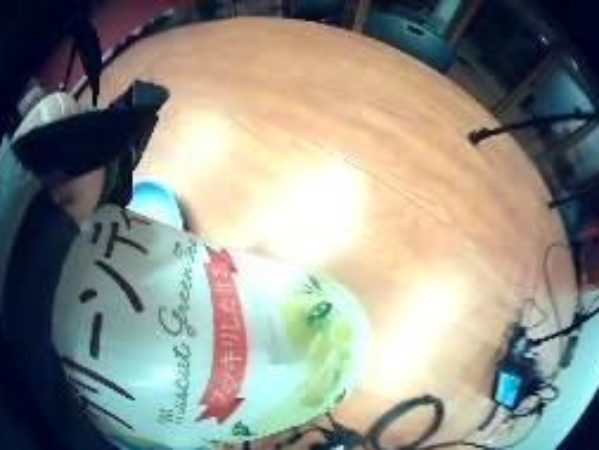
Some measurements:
What depth would a depth sensor at the camera report for the spot at <415, 275>? Answer: 23.1 centimeters from the camera.
What's the depth to the spot at <361, 238>? Answer: Approximately 24.5 centimeters.
I'm trying to tell which is farther from the camera, the spot at <458, 155> or the spot at <401, 320>. Answer: It's the spot at <458, 155>.
